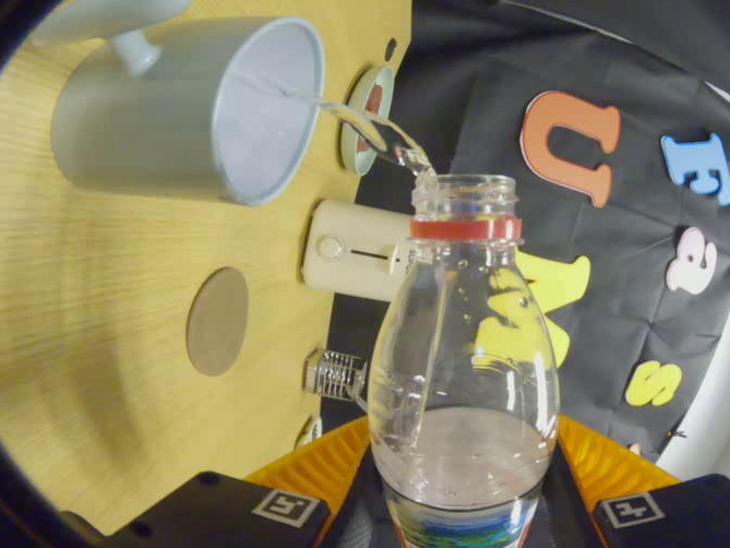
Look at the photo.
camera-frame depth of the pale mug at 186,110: 7.8 cm
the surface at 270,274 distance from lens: 37.0 cm
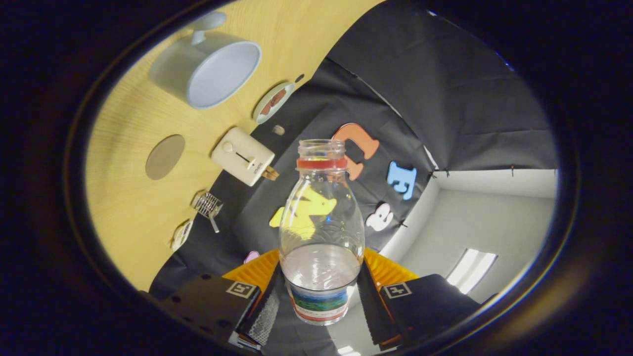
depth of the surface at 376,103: 93.5 cm
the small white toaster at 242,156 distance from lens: 39.5 cm
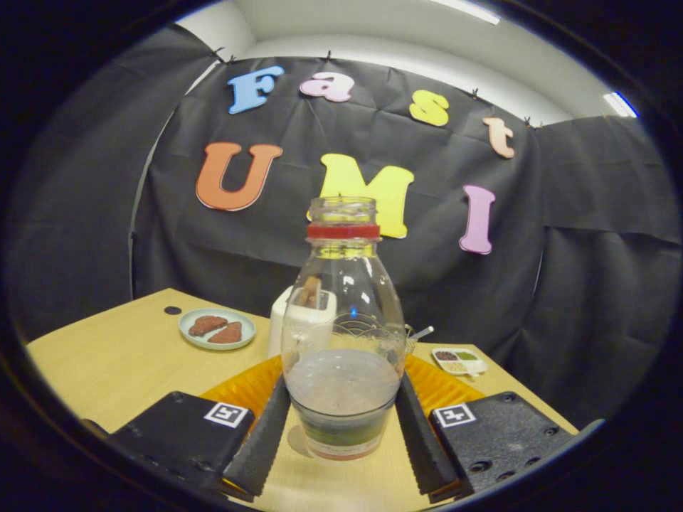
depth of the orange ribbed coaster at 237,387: 8.6 cm
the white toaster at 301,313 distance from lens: 9.3 cm
